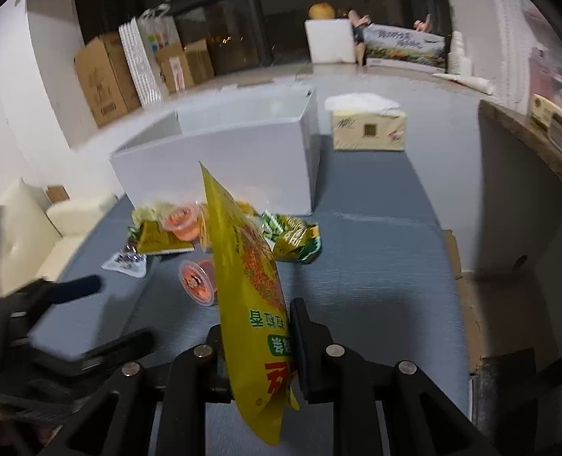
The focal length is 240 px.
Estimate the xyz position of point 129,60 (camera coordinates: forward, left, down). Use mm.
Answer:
(631, 585, -689)

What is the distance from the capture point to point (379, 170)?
1.146 feet

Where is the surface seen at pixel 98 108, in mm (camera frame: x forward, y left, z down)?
(709, 771, -540)

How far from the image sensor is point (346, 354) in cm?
7.2

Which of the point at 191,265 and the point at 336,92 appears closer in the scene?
the point at 191,265

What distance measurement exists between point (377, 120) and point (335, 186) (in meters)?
0.157

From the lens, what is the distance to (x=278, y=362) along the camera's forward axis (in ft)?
0.255

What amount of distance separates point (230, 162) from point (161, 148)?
0.090 m

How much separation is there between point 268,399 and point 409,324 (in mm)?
153

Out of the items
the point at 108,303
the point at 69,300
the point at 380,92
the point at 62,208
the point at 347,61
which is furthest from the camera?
the point at 62,208

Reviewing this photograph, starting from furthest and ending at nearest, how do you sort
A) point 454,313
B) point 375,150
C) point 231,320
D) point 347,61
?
point 347,61 → point 375,150 → point 454,313 → point 231,320

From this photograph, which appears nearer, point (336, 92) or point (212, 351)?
point (212, 351)

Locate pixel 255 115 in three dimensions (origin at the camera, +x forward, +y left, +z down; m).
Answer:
(0.406, 0.044, -0.209)

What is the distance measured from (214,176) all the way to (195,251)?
9.2cm

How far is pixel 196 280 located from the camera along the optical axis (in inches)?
8.12

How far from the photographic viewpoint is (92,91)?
0.646 meters

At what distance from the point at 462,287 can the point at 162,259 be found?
77.9cm

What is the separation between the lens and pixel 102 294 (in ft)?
0.778

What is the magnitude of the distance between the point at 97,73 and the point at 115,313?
985 millimetres

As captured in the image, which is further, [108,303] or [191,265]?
[108,303]

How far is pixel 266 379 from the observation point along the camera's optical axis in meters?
0.070

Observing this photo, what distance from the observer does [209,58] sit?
858 mm

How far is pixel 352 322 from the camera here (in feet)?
0.596
